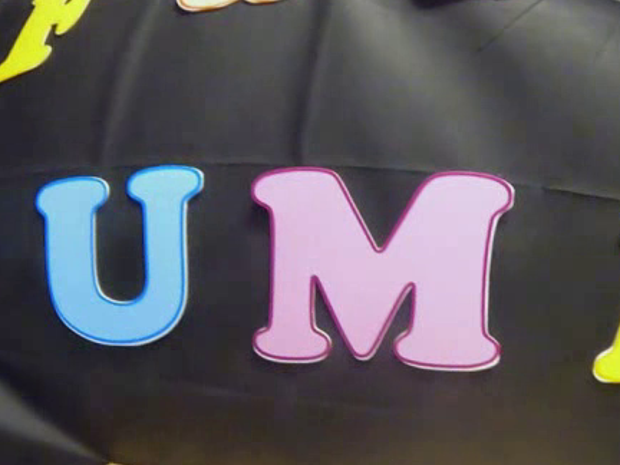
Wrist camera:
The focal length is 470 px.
What depth would a depth sensor at the camera report for the spot at pixel (557, 52)? (Unit: centimetres) Reply in plain English. The depth is 55.2 cm.
What depth would a depth sensor at the camera report for the spot at pixel (139, 49)? (Unit: centimetres) Reply in plain English. The depth is 69.8 cm.
What depth would a depth sensor at the camera report for the spot at pixel (470, 330)? (Unit: centimetres) Reply in plain English. The depth is 57.6 cm.
